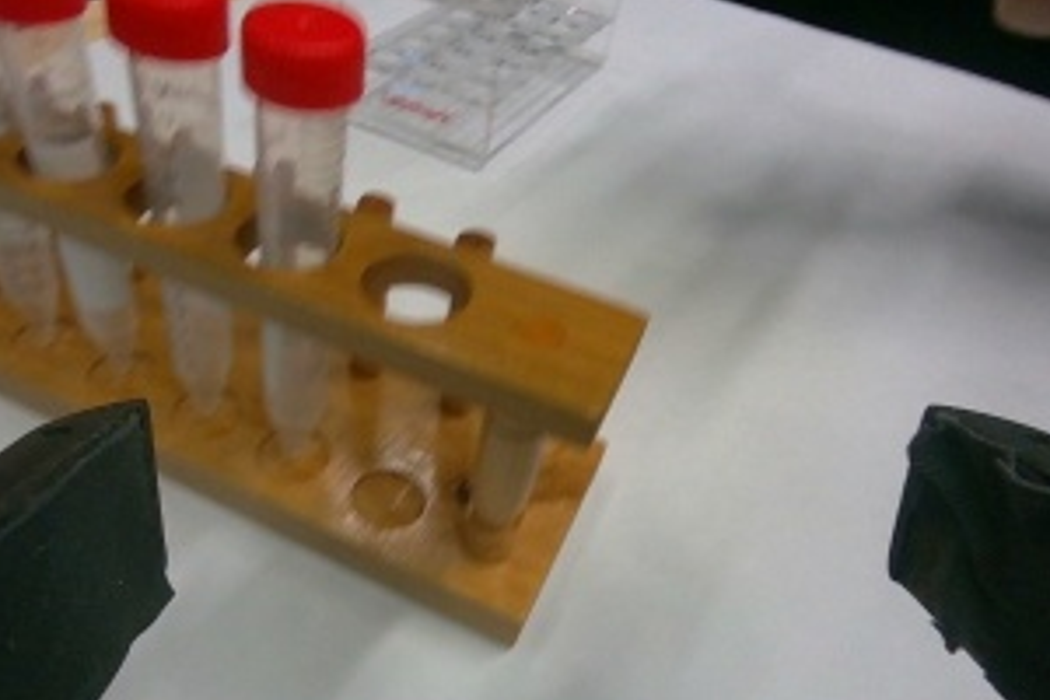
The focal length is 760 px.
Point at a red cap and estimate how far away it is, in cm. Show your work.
Position in the image: (302, 33)
Endpoints: (243, 56), (365, 56)
Apparent span = 365 - 243 = 122 px
True span: about 2.0 cm
Distance from the camera = focal length * true span / apparent span = 760 * 2.0 / 122 = 12.5 cm
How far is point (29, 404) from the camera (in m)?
0.227
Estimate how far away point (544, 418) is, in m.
0.138
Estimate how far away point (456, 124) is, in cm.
35.0
